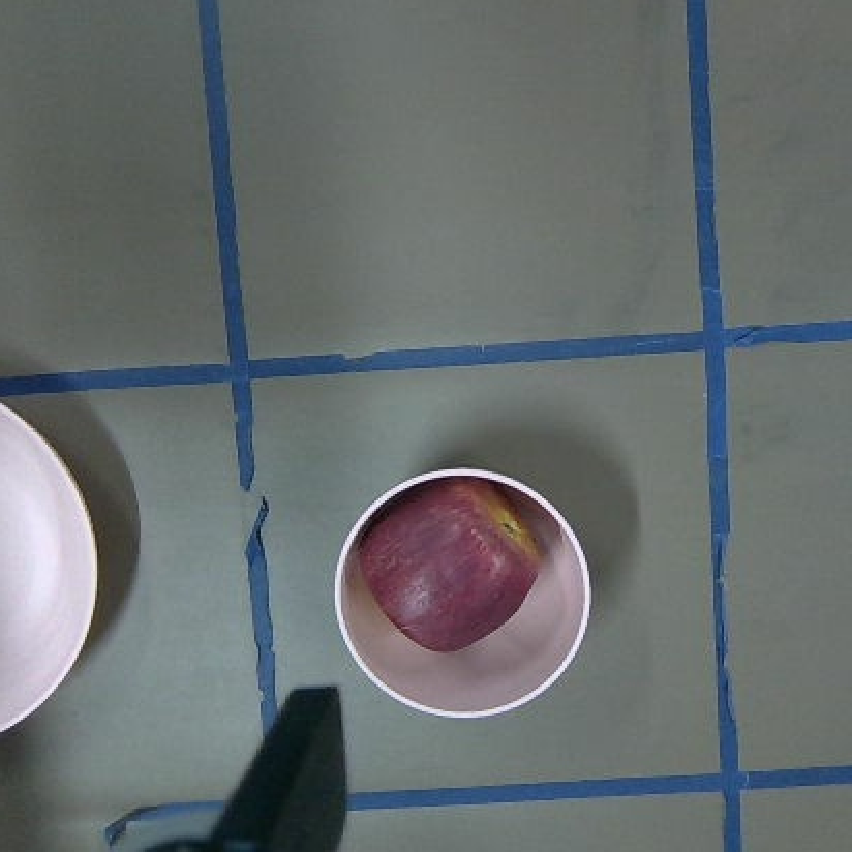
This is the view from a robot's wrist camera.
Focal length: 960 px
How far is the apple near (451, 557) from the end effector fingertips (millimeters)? About 309 mm from the apple near (451, 557).
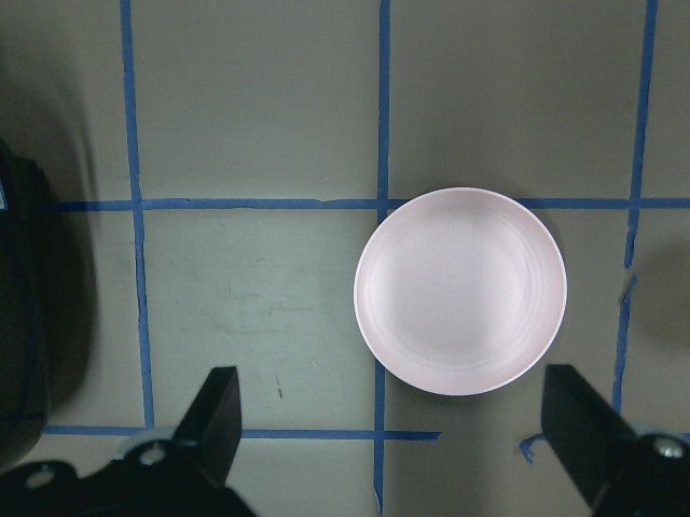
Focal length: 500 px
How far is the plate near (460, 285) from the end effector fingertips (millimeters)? About 339 mm from the plate near (460, 285).
